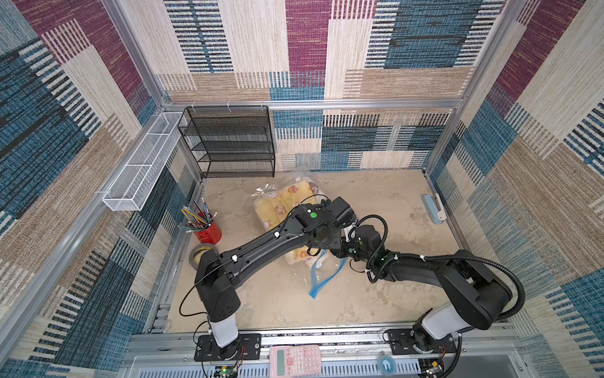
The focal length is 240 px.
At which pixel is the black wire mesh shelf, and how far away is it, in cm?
(222, 140), 111.5 cm
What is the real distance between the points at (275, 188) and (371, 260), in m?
0.57
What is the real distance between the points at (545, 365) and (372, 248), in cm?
58.9
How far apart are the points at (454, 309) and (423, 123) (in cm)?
82.2
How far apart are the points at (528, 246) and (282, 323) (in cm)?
79.3
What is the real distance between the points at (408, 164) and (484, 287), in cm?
86.6
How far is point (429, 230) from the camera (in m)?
1.02
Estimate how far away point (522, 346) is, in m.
0.75
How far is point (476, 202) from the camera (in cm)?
92.4
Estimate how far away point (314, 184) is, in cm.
109.7
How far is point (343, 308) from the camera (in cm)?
82.3
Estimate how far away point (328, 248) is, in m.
0.69
